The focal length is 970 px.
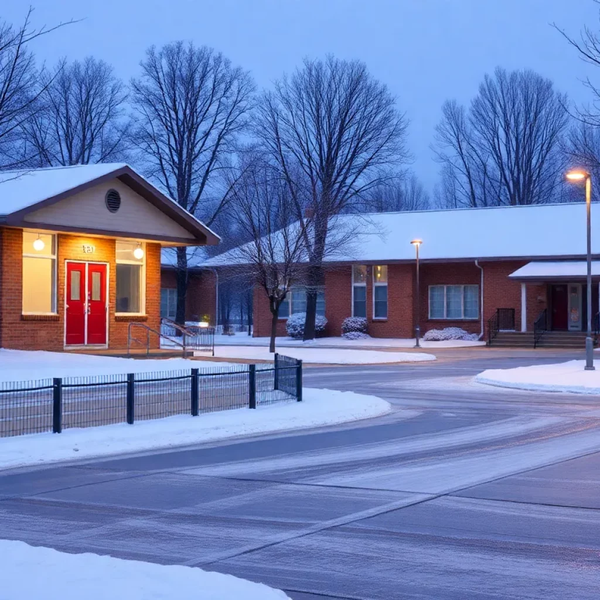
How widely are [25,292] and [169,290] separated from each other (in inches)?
1480

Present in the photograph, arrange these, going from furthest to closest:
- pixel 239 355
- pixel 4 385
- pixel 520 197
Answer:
pixel 520 197, pixel 239 355, pixel 4 385

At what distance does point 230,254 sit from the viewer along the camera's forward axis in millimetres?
42406

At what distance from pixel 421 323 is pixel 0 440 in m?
38.6

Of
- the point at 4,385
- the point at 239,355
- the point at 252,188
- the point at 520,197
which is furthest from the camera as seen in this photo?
the point at 520,197

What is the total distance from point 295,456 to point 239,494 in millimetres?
2691

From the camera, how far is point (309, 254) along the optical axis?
4394 cm

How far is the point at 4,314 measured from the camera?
2477 cm

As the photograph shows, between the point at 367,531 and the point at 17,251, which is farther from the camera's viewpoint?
the point at 17,251

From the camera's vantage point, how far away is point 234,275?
138 ft

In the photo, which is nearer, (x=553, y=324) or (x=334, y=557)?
(x=334, y=557)

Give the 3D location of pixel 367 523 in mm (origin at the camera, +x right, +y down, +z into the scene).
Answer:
(588, 1960, 8484)

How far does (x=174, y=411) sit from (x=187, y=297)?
161ft

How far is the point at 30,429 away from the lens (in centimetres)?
1381

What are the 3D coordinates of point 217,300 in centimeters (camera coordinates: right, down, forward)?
(-523, 2, 6100)

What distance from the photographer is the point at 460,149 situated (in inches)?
3073

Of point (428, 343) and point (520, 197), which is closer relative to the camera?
point (428, 343)

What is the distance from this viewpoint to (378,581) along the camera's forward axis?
6.68m

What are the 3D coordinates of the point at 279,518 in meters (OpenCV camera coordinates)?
(-0.18, 1.97, 8.72)

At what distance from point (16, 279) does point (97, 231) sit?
2738mm

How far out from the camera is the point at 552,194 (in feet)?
241

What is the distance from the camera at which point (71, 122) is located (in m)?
60.4

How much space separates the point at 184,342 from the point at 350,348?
1466 centimetres
